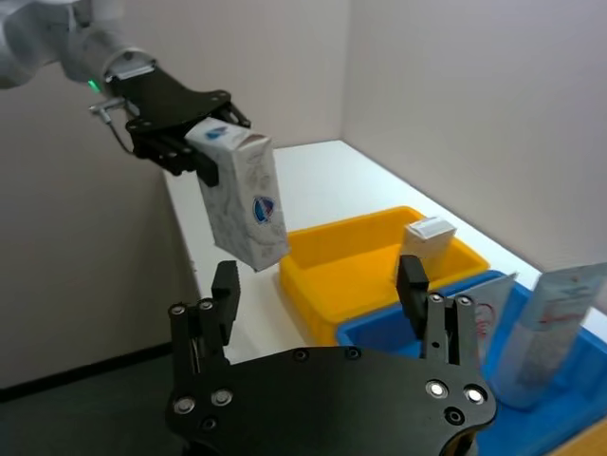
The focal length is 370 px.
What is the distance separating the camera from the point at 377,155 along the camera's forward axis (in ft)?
2.995

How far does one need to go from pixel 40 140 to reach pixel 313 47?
68.2 cm

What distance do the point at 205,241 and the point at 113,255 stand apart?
0.584 m

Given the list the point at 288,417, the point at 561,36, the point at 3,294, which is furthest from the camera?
the point at 3,294

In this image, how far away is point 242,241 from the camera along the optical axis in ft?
0.999

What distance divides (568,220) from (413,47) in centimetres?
41.7

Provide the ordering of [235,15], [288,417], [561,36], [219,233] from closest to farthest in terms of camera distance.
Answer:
[288,417] → [219,233] → [561,36] → [235,15]

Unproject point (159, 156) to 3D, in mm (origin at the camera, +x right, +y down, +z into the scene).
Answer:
(-111, -54, 285)

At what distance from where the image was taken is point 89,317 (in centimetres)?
117.1

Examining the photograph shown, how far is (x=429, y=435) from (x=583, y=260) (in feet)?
1.761

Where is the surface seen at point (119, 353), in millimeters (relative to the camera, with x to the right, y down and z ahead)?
(-647, 444, 1291)

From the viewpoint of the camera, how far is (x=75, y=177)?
925 mm

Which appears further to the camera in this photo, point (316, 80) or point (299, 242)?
point (316, 80)

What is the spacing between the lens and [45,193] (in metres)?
0.925

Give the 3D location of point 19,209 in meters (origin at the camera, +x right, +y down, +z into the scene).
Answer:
(-0.718, -0.043, 0.927)

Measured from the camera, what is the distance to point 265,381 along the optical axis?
0.112 metres

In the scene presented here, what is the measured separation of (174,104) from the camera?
0.312 m

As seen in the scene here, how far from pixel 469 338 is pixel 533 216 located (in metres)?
0.497

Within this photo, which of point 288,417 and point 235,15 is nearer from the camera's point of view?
point 288,417

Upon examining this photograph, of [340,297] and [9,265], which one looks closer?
[340,297]

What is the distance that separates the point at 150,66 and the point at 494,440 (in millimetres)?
477

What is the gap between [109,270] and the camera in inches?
43.33

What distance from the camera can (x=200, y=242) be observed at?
638mm
